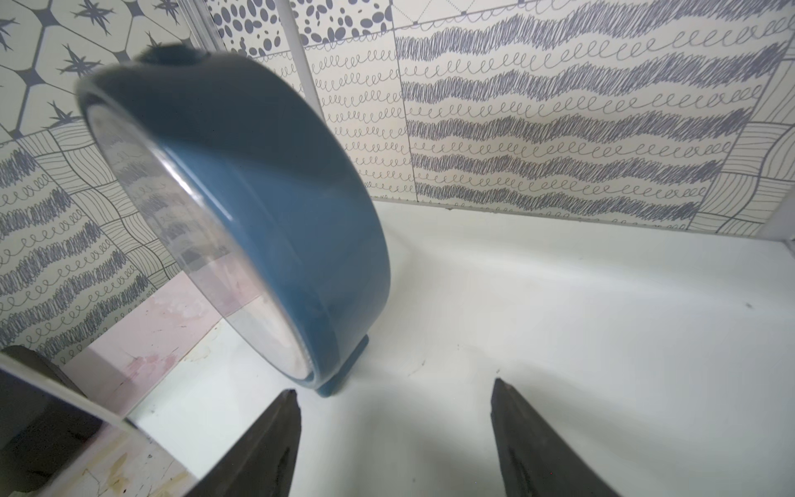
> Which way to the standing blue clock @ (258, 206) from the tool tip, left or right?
left
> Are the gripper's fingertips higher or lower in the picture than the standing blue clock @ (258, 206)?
lower
